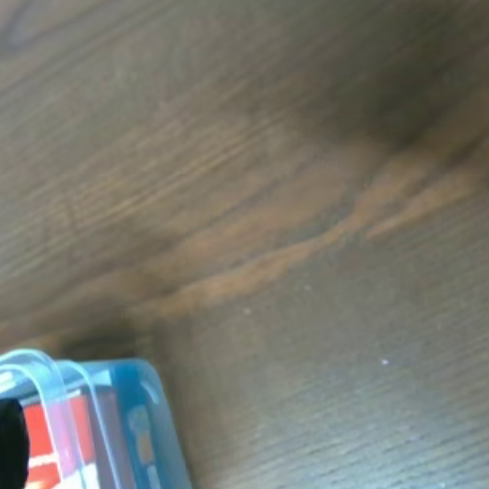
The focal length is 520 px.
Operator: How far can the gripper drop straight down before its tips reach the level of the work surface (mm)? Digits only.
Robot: 179
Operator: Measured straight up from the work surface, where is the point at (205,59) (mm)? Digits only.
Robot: 0
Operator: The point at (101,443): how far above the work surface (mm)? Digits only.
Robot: 55
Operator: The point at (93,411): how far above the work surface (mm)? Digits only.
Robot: 57
